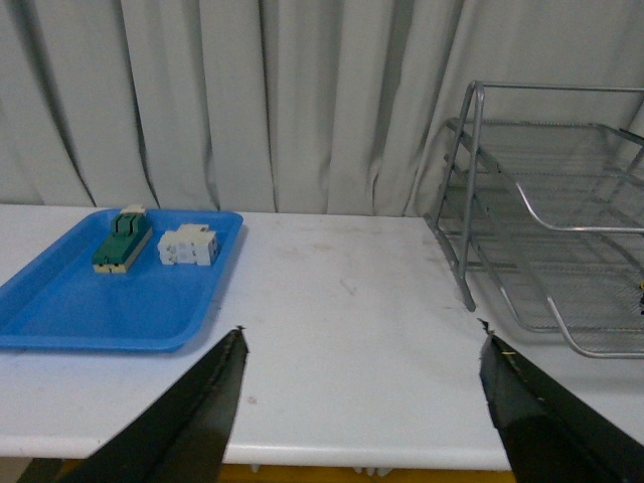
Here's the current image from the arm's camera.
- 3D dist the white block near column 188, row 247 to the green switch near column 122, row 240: 10cm
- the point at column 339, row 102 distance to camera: 62cm
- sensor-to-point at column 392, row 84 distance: 61cm
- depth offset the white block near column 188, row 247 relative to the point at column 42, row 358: 14cm
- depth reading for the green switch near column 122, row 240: 58cm
